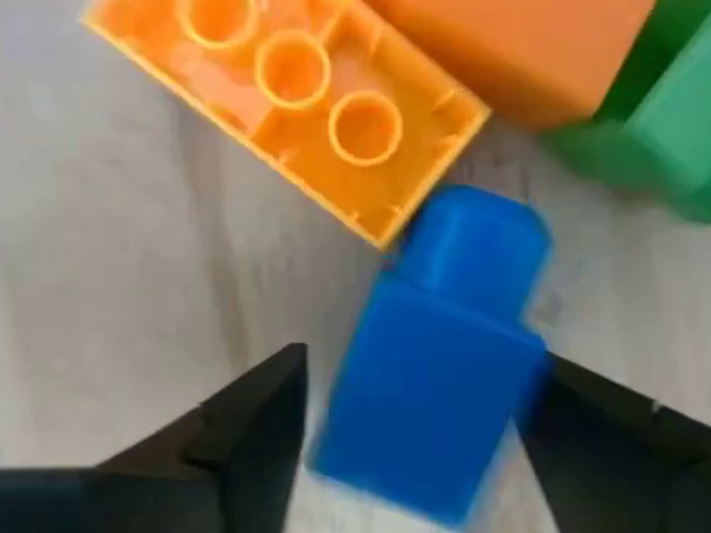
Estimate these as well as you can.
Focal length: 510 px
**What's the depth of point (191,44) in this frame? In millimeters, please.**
Around 85mm

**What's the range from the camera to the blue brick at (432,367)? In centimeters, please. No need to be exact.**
Around 8cm

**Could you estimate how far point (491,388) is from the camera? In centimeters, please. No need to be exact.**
Around 8cm

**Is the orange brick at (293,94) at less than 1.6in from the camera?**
No

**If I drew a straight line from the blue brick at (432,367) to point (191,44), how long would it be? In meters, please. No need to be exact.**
Around 0.07m

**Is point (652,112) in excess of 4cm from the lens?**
Yes

